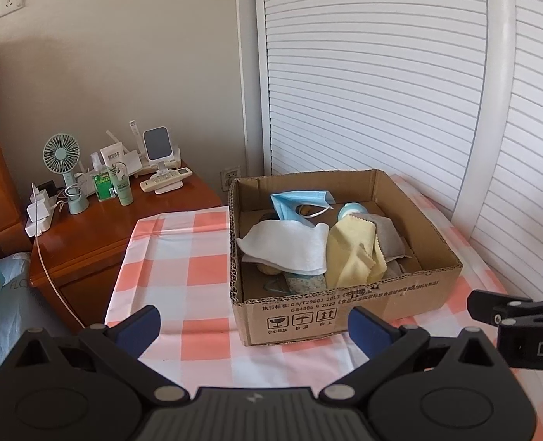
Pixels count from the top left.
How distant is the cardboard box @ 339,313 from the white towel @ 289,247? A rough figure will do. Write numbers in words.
Eleven centimetres.
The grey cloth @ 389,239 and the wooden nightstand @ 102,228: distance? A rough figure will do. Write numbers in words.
Fifty-eight centimetres.
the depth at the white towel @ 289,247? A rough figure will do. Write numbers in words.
Thirty-five centimetres.
